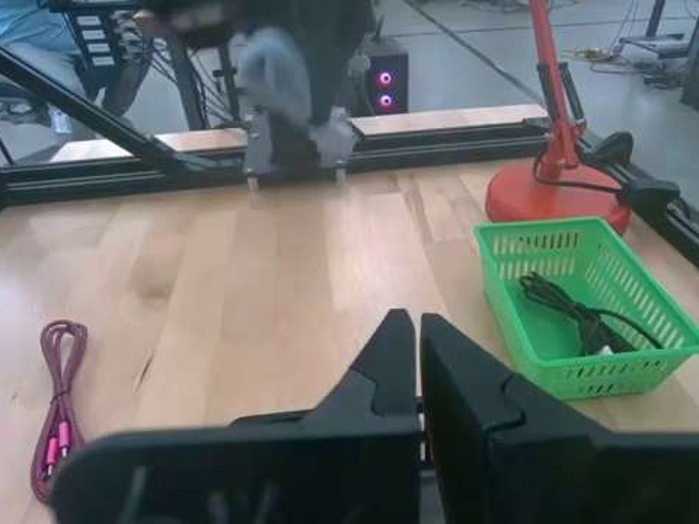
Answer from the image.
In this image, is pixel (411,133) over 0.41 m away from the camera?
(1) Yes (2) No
(1)
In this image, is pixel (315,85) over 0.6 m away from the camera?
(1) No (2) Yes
(1)
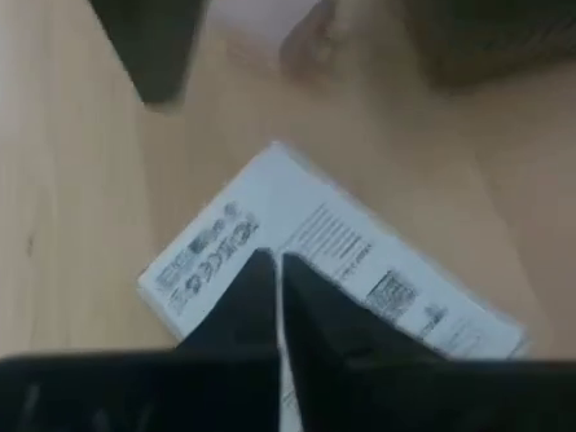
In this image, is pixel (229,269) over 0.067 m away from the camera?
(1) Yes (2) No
(1)
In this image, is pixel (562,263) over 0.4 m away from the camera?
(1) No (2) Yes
(1)
